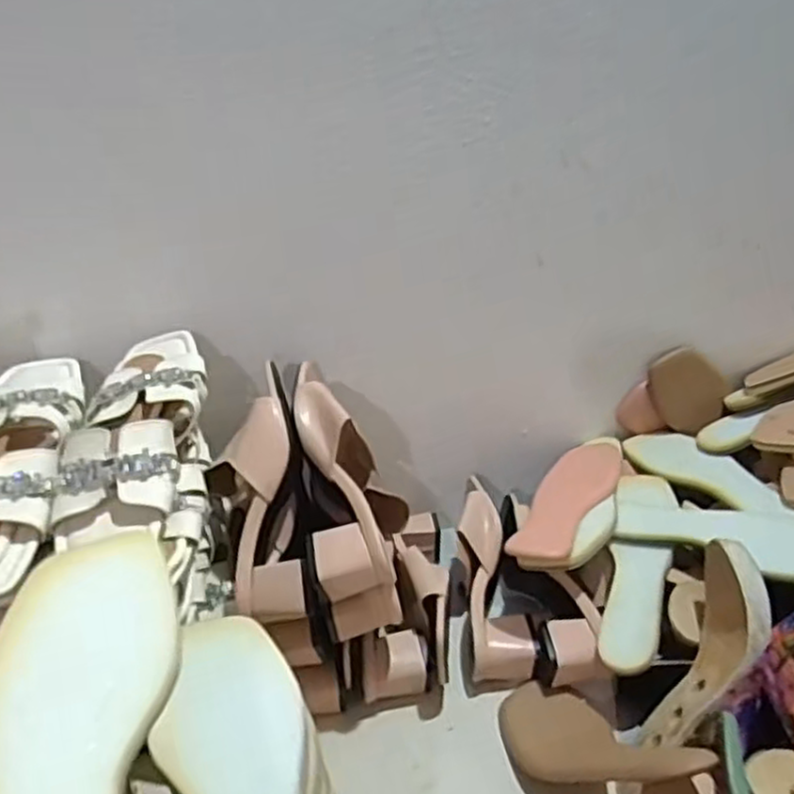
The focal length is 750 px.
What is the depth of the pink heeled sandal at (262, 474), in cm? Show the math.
Edges: (266, 364), (270, 618)
Physical size ≈ 22.6 cm
Size in the image = √((270 - 266)² + (618 - 364)²) = 254 px
Depth = focal length · physical size / size in the image = 750 · 22.6 / 254 = 66.7 cm
